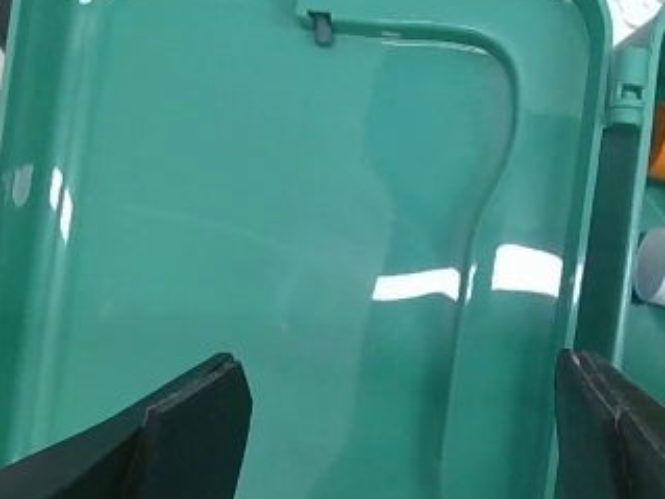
Which is closer to where the photo was taken from, the spot at pixel (616, 78) or the spot at pixel (259, 182)?
=> The spot at pixel (616, 78)
depth of the spot at pixel (482, 278)
=> Approx. 21.2 cm
Which one is less deep in the scene, the spot at pixel (215, 94) or the spot at pixel (578, 26)?
=> The spot at pixel (578, 26)
Camera-to-spot at pixel (297, 55) range?
=> Approx. 23.6 cm
